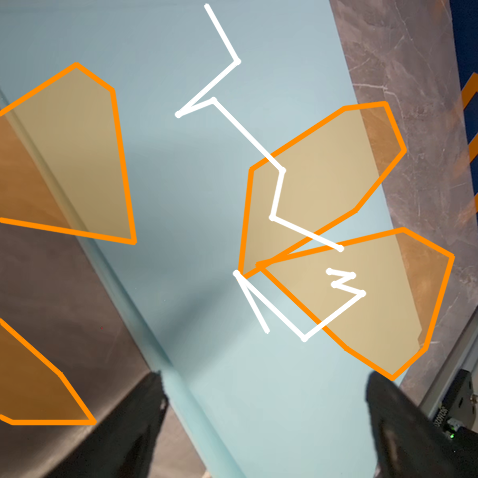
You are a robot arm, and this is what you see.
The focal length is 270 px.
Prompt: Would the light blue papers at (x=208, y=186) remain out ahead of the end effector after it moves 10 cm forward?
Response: no

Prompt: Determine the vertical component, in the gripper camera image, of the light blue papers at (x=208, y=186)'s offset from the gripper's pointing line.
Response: 4.7 cm up

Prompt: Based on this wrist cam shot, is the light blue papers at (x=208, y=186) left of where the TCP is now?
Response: yes

